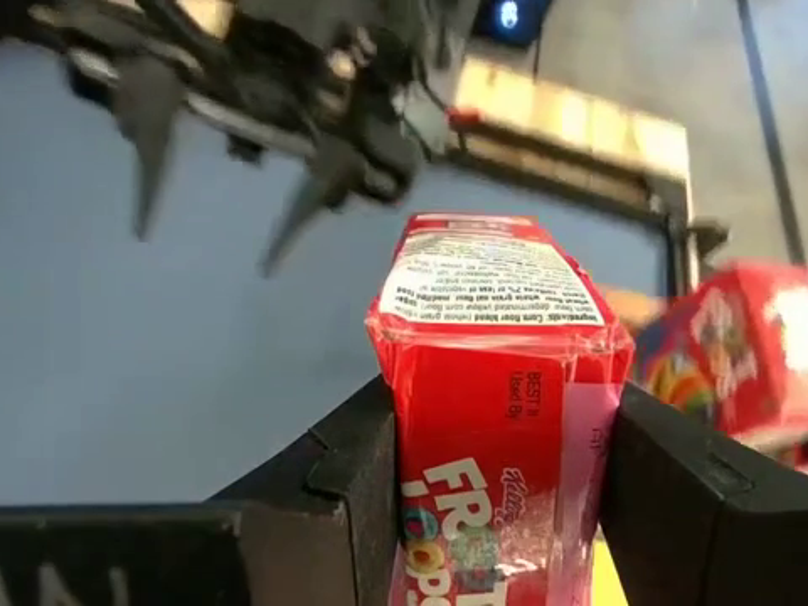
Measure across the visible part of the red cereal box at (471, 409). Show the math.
Physical span ≈ 3.3 cm
Opposite edges: (394, 409), (615, 409)
Span in pixels = 615 − 394 = 221 px
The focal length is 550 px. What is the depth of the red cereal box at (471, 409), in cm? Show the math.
Depth = focal length × physical span ÷ span in pixels = 550 × 3.3 ÷ 221 = 8.2 cm
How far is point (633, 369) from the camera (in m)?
0.306
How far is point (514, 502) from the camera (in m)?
0.086
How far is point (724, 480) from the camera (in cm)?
6.2
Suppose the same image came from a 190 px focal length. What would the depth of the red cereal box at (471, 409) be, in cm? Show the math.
Depth = focal length × physical span ÷ span in pixels = 190 × 3.3 ÷ 221 = 2.8 cm
